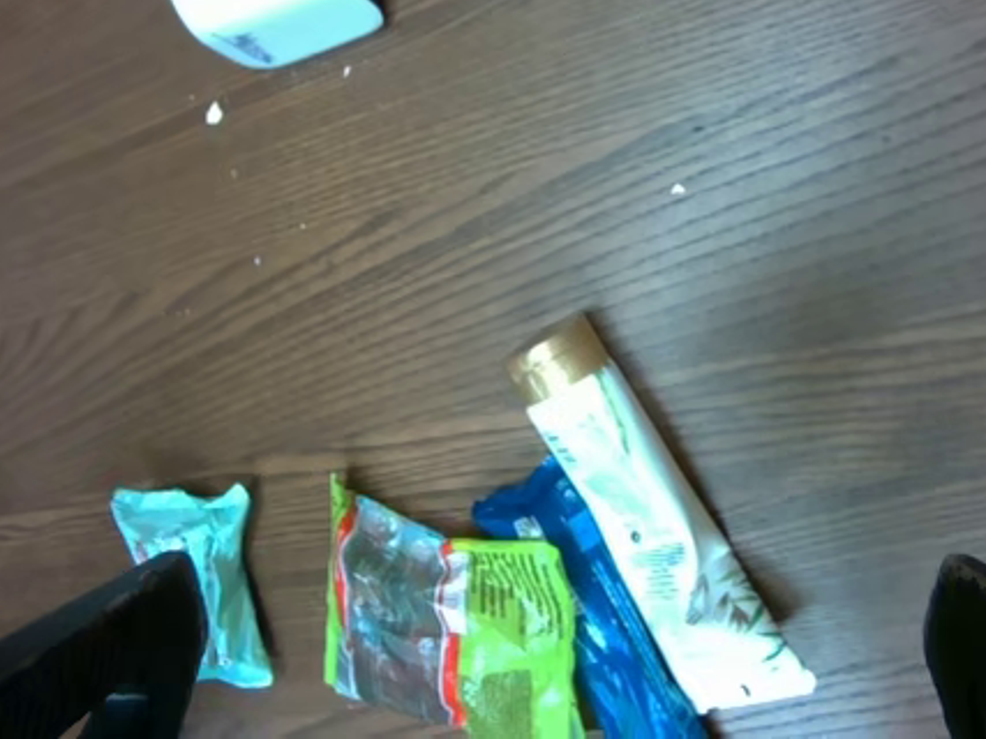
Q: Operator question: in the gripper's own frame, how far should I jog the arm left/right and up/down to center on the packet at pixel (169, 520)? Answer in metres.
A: 0.23m to the left, then 0.22m down
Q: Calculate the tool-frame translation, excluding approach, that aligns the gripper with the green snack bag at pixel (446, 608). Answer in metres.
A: 0.06m to the left, then 0.22m down
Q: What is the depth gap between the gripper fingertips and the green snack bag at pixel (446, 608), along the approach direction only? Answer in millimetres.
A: 216mm
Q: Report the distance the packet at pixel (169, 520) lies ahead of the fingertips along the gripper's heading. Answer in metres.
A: 0.28m
